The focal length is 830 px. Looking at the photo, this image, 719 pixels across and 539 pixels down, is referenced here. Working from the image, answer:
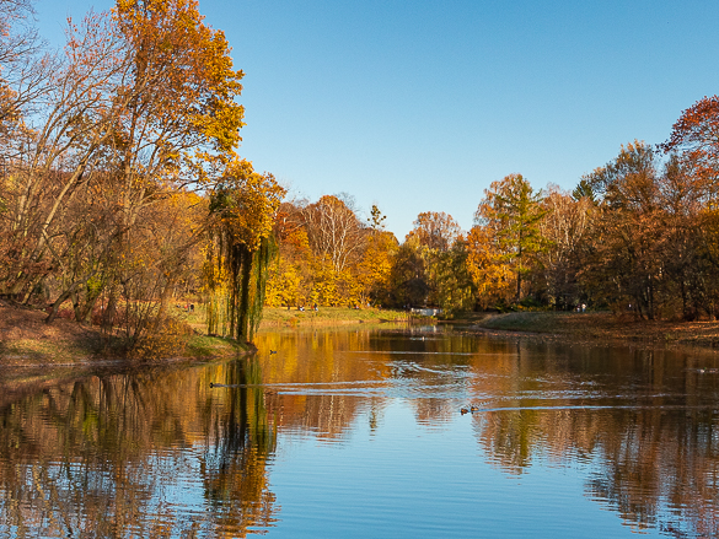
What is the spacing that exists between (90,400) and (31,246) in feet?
40.0

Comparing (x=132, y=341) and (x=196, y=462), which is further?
(x=132, y=341)

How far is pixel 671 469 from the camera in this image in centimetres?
1281

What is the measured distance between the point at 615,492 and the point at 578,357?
25865mm

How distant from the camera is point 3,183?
3050cm

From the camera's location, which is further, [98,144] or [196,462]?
[98,144]

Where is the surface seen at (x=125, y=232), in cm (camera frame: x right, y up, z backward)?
(-836, 134, -3030)

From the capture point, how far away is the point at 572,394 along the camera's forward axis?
22.7m

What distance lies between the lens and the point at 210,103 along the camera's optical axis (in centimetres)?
3192

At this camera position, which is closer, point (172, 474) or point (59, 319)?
point (172, 474)

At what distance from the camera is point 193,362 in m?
31.5

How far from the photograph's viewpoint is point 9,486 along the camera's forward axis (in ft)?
37.5

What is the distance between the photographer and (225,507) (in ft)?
35.1

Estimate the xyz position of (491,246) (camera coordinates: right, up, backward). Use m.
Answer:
(12.69, 2.26, -78.51)

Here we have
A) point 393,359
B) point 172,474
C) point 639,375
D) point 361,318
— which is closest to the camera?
point 172,474

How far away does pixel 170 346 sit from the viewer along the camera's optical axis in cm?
3098

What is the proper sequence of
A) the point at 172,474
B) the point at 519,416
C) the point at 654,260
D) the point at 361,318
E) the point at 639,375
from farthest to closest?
1. the point at 361,318
2. the point at 654,260
3. the point at 639,375
4. the point at 519,416
5. the point at 172,474

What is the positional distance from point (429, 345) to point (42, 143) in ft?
77.6

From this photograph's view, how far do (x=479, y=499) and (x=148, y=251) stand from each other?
21811 mm

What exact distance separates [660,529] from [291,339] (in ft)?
138

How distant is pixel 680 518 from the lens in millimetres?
10056

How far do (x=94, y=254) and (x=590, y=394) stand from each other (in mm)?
17862

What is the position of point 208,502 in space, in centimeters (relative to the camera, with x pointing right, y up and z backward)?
(-195, -303, -1095)
